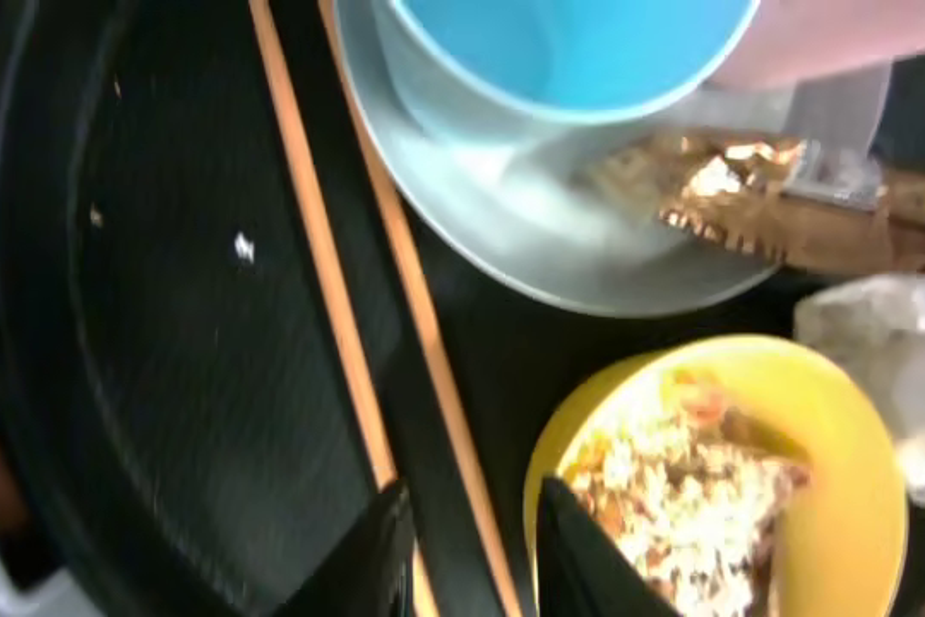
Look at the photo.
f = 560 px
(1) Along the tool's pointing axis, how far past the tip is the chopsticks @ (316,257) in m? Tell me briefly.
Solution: The chopsticks @ (316,257): 0.093 m.
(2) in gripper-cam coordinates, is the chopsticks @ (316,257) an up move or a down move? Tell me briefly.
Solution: Up from the camera's view.
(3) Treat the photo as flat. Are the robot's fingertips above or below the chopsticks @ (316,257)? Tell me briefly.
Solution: The robot's fingertips appear below the chopsticks @ (316,257) in the photo.
